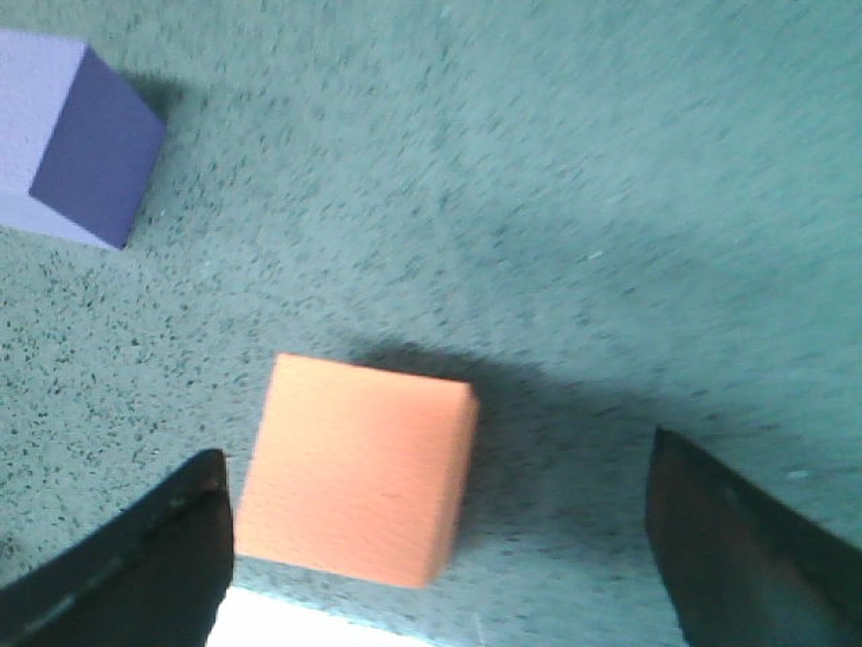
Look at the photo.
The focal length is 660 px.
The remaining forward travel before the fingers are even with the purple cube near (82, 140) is 152 mm.
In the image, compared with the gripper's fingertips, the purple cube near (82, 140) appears higher.
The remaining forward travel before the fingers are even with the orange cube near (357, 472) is 66 mm.
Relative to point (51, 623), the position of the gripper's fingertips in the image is higher.
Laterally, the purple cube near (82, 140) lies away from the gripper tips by 130 mm to the left.
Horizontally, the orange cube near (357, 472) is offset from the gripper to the left.
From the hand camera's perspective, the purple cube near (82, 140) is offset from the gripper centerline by 42 mm up.
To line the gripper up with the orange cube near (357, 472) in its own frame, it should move 23 mm to the left and 41 mm down.
